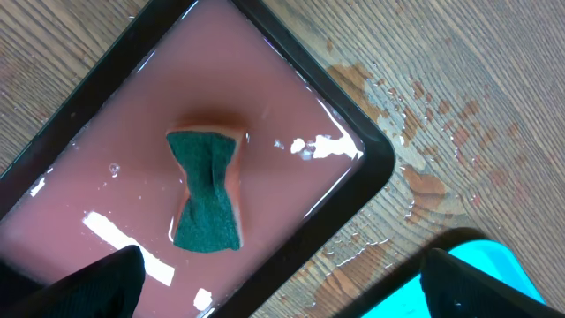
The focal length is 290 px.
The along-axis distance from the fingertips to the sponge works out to 10 cm.
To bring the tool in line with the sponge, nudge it left.
